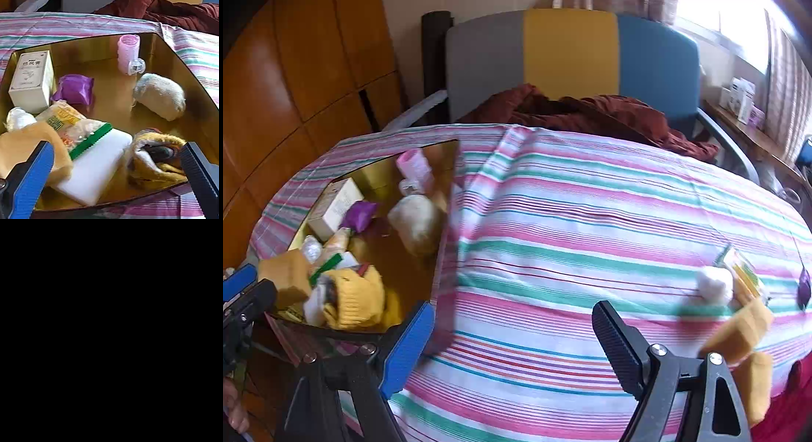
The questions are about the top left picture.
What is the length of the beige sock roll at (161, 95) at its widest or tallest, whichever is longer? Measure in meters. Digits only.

0.079

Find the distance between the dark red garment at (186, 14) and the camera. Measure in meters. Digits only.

0.624

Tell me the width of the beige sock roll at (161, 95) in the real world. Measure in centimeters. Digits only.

5.3

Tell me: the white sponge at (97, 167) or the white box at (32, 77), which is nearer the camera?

white sponge

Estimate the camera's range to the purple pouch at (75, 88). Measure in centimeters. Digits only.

29.4

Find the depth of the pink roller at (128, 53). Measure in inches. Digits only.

12.6

